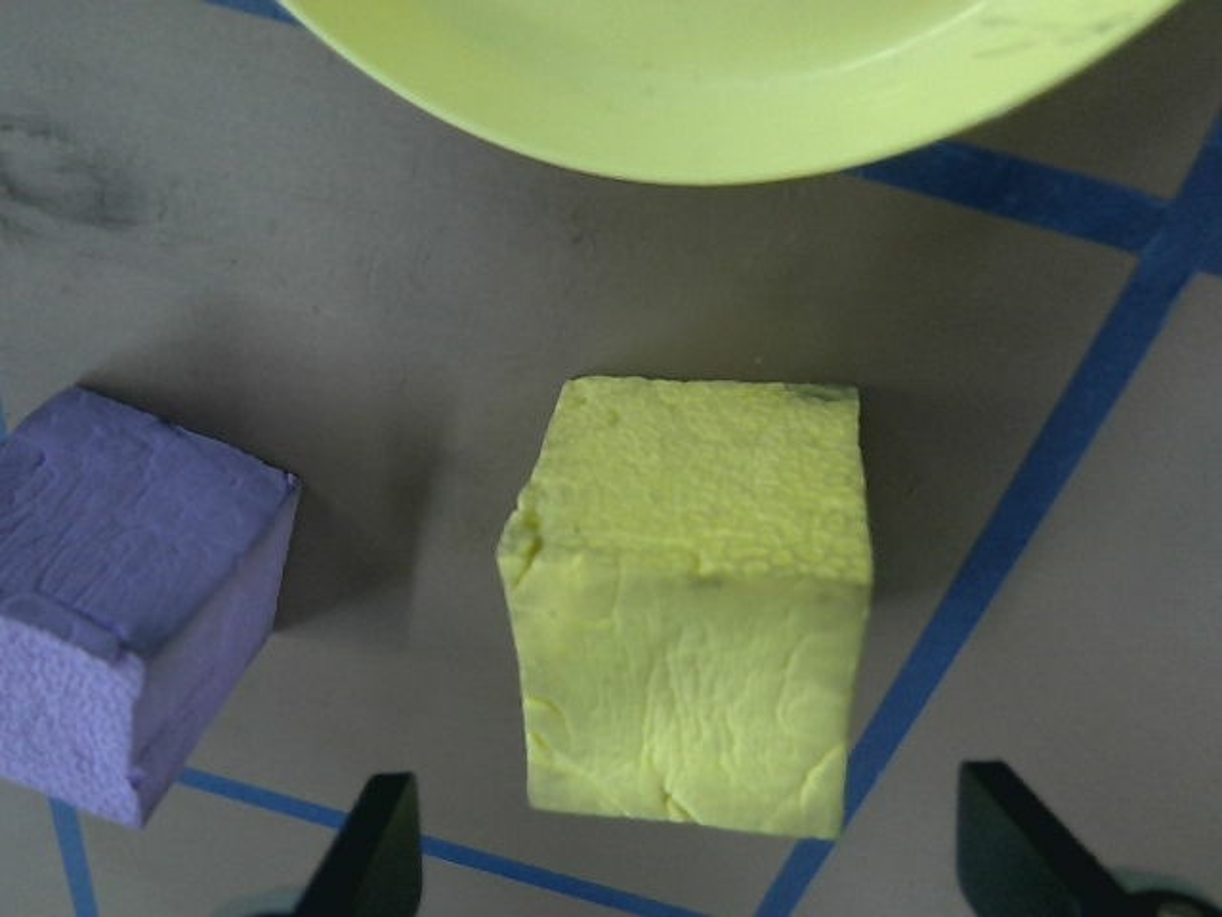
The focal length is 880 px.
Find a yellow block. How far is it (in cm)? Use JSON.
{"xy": [692, 602], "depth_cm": 13.6}
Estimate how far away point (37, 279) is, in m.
0.193
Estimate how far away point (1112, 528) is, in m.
0.183
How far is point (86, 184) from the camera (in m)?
0.179
